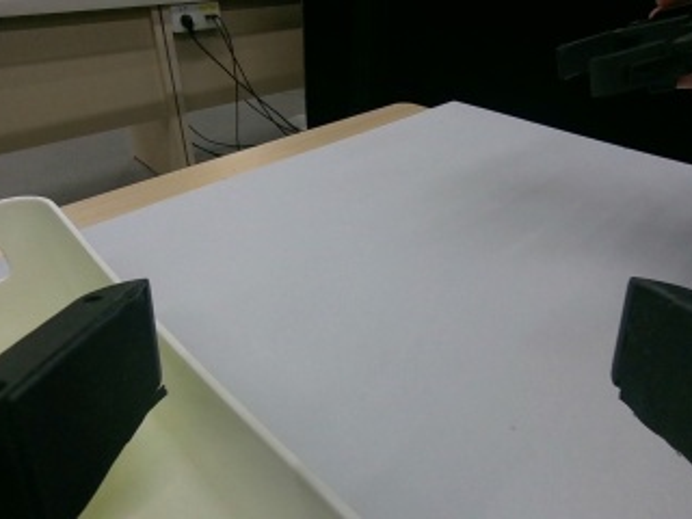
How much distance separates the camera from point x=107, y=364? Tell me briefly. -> Roughly 2.7 in from the viewpoint.
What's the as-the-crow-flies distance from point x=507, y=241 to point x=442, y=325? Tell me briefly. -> Straight line: 5.1 in.
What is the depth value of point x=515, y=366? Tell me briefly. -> About 11.2 in from the camera.
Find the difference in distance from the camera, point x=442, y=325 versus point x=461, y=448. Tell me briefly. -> Point x=442, y=325 sits 3.0 in further back.
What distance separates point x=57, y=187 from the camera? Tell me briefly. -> Maybe 79.7 in.
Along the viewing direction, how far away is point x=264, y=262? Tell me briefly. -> 14.5 in, roughly.
